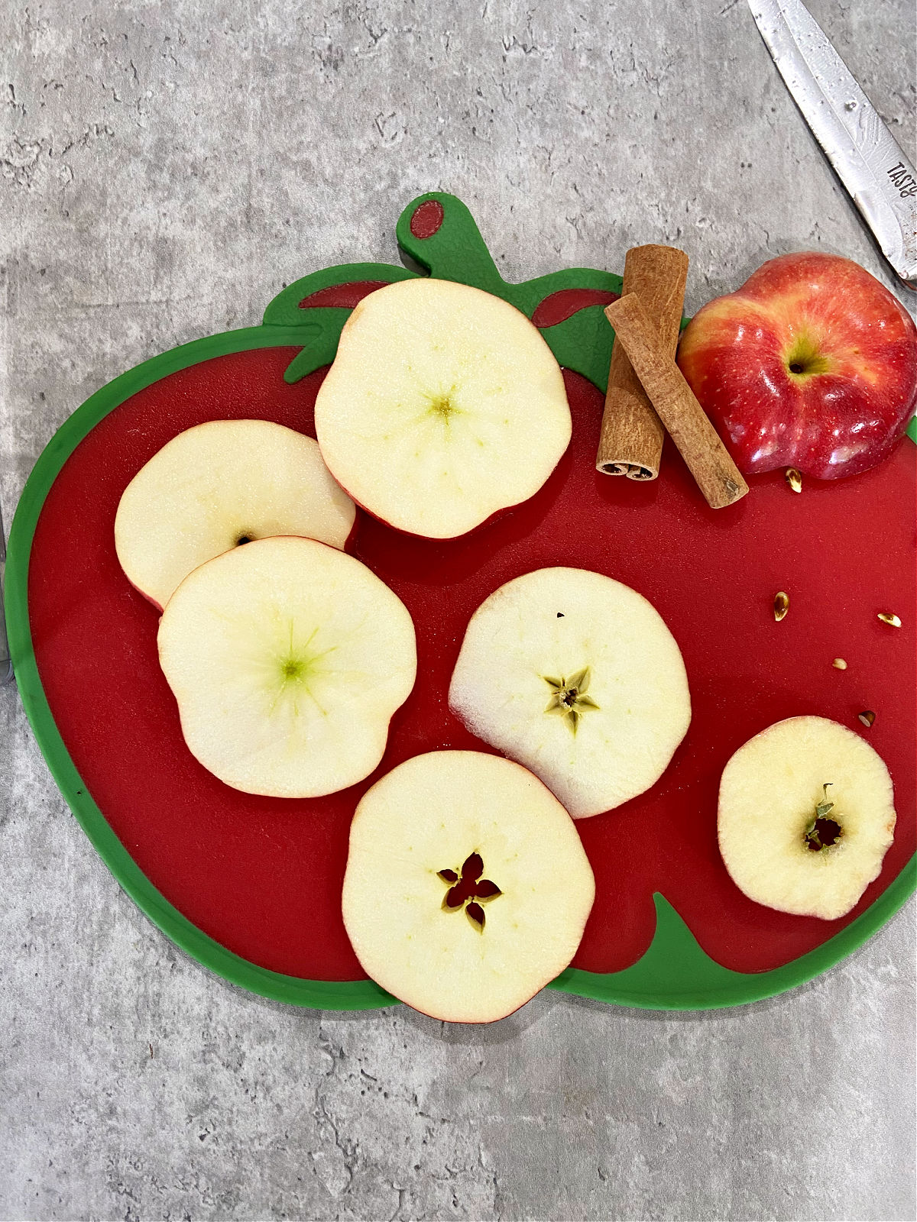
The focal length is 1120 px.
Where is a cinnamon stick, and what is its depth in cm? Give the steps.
Pixel: (623, 385)
Edges: (623, 473), (662, 246)
Span in the image = sqrt((662 - 623)**2 + (473 - 246)**2) = 230 px
Actual span ~ 7.2 cm
Distance from the camera = focal length * actual span / span in the image = 1120 * 7.2 / 230 = 35.1 cm
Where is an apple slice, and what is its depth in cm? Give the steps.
Pixel: (464, 886)
Edges: (445, 751), (484, 1020)
Span in the image = sqrt((484 - 445)**2 + (1020 - 751)**2) = 272 px
Actual span ~ 7.8 cm
Distance from the camera = focal length * actual span / span in the image = 1120 * 7.8 / 272 = 32.1 cm
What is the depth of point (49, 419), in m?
0.359
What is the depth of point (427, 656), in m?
0.342
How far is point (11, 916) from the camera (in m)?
0.345
